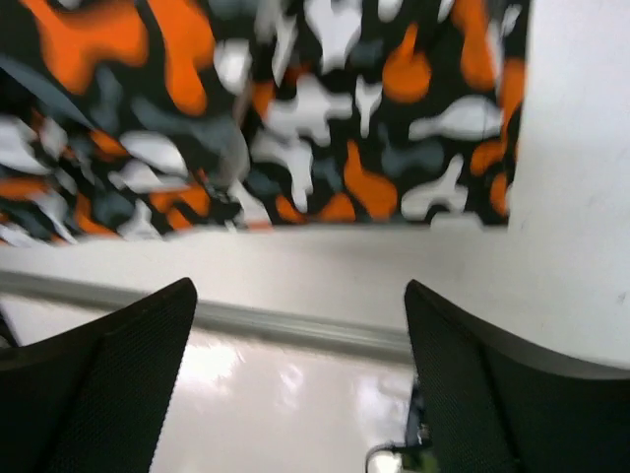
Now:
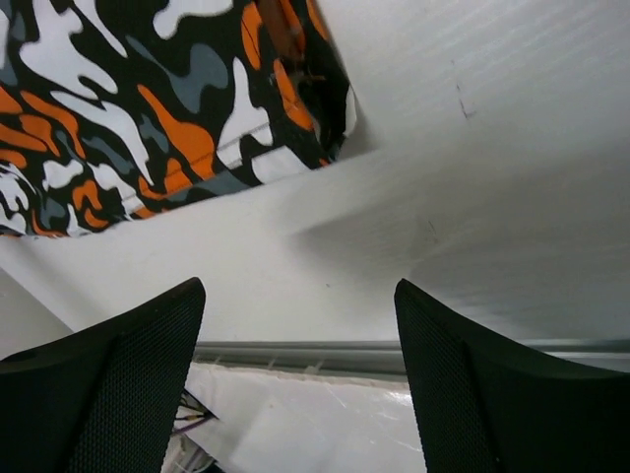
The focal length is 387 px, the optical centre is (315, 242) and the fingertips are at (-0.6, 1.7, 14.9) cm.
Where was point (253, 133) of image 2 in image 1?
[446, 204]
